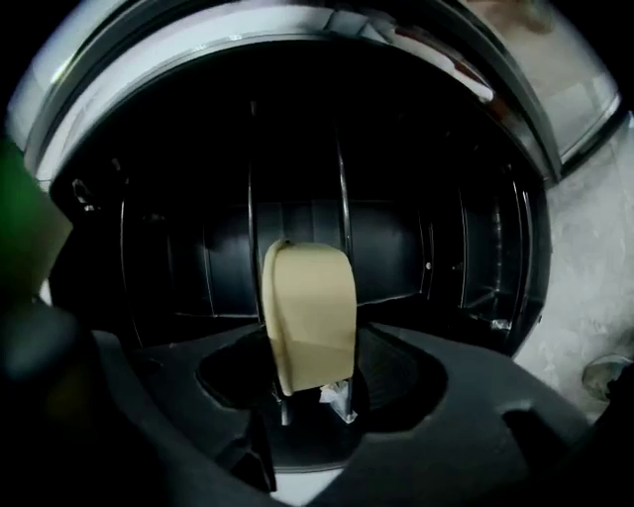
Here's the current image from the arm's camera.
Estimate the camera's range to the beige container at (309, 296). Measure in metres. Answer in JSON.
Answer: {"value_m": 0.08}
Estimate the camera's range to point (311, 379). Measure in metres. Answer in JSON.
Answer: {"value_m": 0.08}
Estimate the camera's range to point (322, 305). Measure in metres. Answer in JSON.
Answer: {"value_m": 0.08}
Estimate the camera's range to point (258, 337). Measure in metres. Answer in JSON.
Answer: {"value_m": 0.07}
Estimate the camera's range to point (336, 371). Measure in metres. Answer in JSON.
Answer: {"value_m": 0.08}
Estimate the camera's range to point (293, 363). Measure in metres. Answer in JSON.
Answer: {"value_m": 0.08}
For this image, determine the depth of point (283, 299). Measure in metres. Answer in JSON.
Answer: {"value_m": 0.08}
